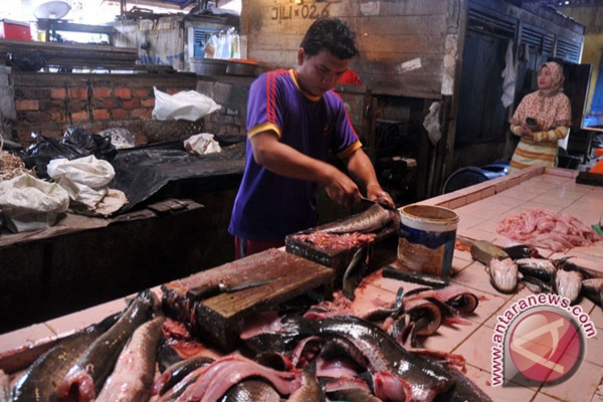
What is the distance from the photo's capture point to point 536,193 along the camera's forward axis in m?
4.97

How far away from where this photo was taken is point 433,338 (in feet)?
6.70

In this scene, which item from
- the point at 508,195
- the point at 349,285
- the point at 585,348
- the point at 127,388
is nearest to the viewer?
the point at 127,388

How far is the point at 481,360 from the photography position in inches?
74.0

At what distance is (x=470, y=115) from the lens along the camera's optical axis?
888cm

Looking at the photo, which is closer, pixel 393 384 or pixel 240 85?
pixel 393 384

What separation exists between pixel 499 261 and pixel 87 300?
3.39 metres

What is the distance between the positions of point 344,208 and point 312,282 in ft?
13.4

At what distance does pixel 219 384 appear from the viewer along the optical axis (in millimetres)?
1447

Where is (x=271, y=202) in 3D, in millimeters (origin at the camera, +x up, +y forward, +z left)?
(-13, 3307, 216)

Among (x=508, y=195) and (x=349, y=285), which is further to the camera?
(x=508, y=195)

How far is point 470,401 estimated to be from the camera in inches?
61.3

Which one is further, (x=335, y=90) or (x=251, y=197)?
(x=335, y=90)

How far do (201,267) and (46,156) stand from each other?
193cm

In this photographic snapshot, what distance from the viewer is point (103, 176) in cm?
423

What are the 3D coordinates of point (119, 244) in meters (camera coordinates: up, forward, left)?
(-0.39, 4.14, 1.64)

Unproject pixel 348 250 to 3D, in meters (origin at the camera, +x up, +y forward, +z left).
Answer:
(-0.26, 2.41, -0.25)

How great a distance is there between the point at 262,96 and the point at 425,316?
1.68 m

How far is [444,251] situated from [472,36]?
22.2 ft

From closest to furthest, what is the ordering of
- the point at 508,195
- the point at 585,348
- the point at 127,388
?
the point at 127,388
the point at 585,348
the point at 508,195

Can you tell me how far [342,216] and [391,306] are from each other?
13.6ft

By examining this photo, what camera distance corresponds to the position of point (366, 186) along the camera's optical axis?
346 centimetres

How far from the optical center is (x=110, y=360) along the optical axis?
1.62m
